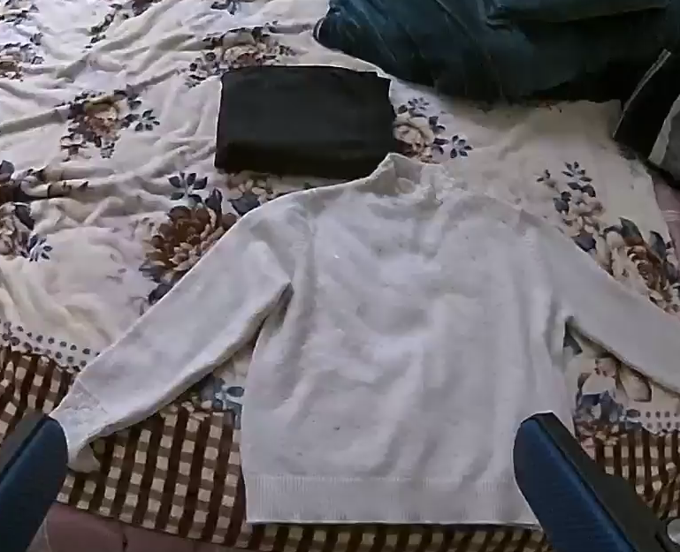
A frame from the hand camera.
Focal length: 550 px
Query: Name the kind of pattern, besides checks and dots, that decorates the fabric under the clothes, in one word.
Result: Floral
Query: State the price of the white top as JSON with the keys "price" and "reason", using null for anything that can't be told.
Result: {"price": null, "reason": "No price tag or label is visible, so the price can't be told from the photo."}
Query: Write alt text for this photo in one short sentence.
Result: A white long-sleeved sweater lies spread out on a floral blanket, with a folded black item just above it.
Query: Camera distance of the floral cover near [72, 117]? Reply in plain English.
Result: The distance between the lens and the floral cover near [72, 117] is 88.4 centimetres.
